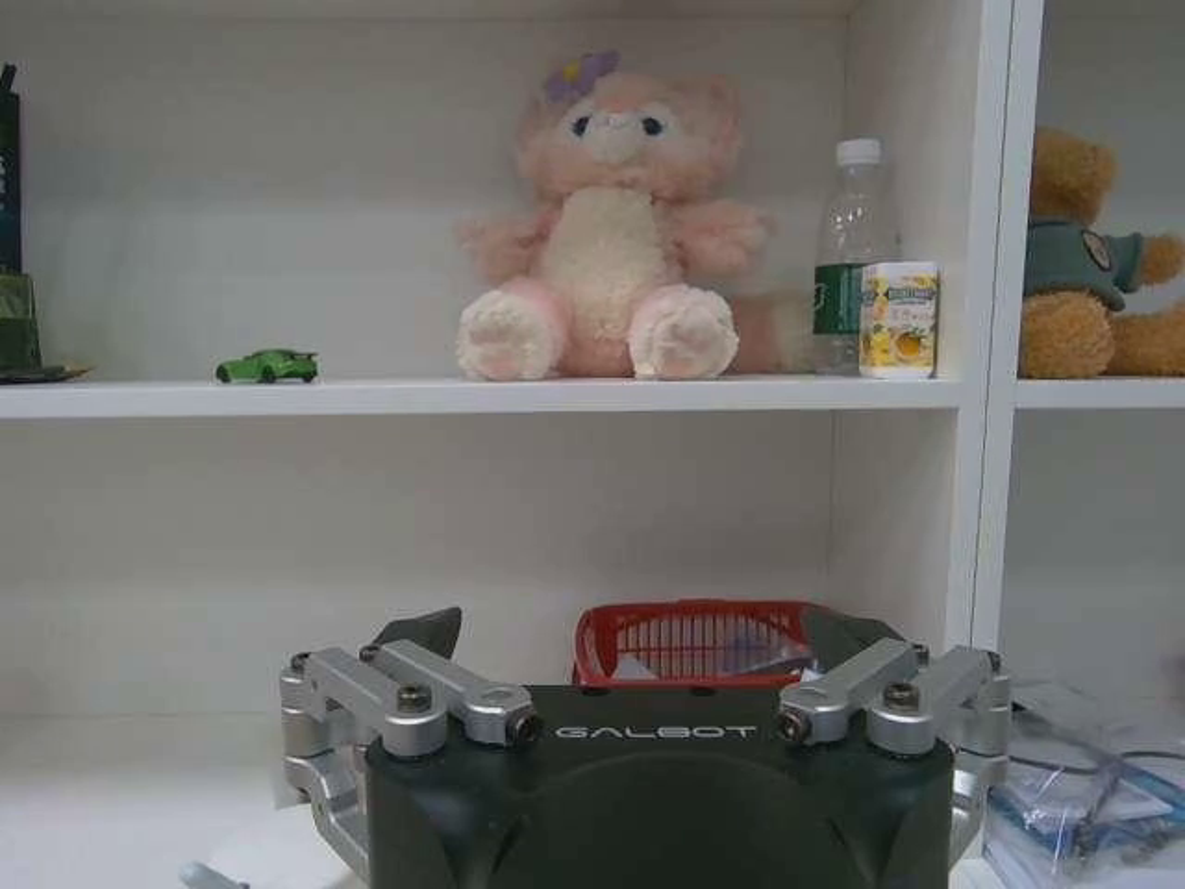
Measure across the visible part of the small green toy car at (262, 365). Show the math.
Actual span ≈ 7.6 cm
Endpoints: (219, 365), (317, 365)
Apparent span = 317 - 219 = 98 px
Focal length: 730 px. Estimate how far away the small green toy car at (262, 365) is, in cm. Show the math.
Distance = focal length · actual span / apparent span = 730 · 7.6 / 98 = 56.6 cm
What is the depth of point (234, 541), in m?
0.72
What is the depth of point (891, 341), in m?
0.50
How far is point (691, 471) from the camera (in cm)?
72.1
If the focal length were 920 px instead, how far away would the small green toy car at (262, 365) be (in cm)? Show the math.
Distance = focal length · actual span / apparent span = 920 · 7.6 / 98 = 71.3 cm
